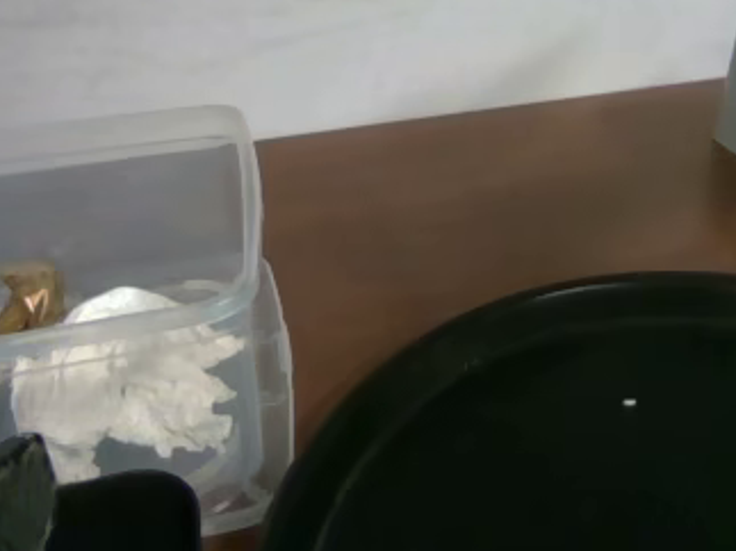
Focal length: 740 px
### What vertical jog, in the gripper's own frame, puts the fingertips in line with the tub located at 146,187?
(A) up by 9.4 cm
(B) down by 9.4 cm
B

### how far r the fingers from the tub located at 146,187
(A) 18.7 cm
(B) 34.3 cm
B

